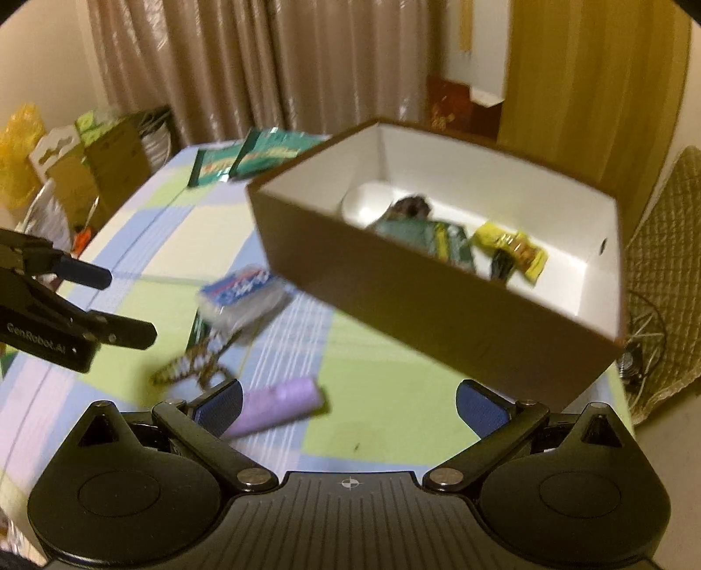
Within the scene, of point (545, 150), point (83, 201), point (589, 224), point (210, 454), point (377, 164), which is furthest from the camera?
point (83, 201)

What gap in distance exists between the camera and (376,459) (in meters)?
0.234

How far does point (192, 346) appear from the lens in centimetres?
31.6

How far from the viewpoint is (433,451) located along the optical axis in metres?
0.235

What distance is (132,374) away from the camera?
294mm

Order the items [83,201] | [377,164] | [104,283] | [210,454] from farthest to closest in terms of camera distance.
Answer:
[83,201] > [377,164] > [104,283] > [210,454]

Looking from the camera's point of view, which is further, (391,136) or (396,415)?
(391,136)

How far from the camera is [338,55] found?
1142 mm

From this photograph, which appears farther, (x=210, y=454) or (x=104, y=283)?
(x=104, y=283)

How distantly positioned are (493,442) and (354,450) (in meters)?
0.193

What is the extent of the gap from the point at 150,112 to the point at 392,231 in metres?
1.534

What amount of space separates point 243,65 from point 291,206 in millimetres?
1425

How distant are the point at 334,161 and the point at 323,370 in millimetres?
255

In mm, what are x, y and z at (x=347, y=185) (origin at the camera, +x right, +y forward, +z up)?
(-2, 429, 161)

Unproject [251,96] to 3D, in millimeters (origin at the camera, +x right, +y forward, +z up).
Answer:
(-459, 1283, 980)

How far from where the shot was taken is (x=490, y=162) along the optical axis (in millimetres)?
360

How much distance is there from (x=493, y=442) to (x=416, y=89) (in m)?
1.508

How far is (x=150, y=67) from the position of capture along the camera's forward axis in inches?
45.45

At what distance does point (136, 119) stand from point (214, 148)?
1.083m

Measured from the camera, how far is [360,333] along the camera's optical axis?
319 millimetres

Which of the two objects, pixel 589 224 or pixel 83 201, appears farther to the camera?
pixel 83 201

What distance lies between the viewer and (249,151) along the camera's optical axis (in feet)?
1.850

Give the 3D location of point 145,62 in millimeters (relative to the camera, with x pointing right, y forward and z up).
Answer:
(-1077, 1126, 1272)
